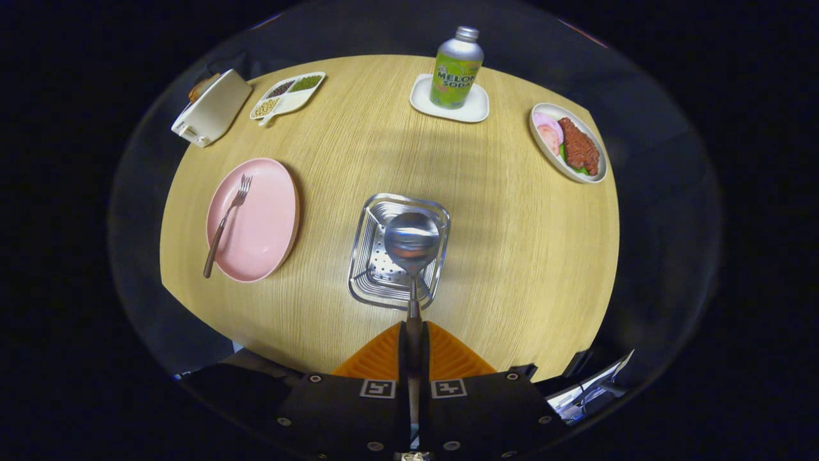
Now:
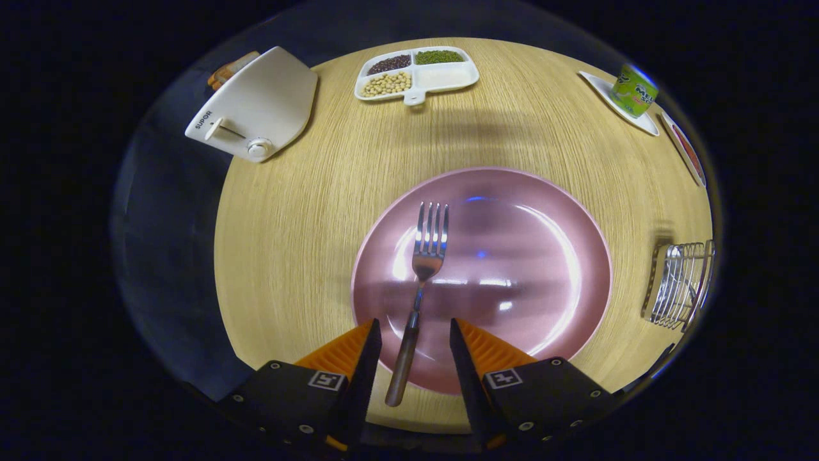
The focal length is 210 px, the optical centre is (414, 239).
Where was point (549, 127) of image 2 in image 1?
[325, 130]
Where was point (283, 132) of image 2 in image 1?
[214, 134]
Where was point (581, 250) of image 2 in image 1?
[292, 199]
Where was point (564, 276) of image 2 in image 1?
[286, 214]
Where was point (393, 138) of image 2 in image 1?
[252, 142]
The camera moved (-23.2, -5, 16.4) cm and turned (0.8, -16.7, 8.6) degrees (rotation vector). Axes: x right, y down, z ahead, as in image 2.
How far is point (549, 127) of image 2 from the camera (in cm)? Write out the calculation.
Same point in image 1: (325, 130)
Lens distortion: too large to triangulate
Estimated depth ≈ 15.6 cm
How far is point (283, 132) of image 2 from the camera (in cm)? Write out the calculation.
Same point in image 1: (214, 134)
Lens distortion: too large to triangulate
Estimated depth ≈ 19.2 cm
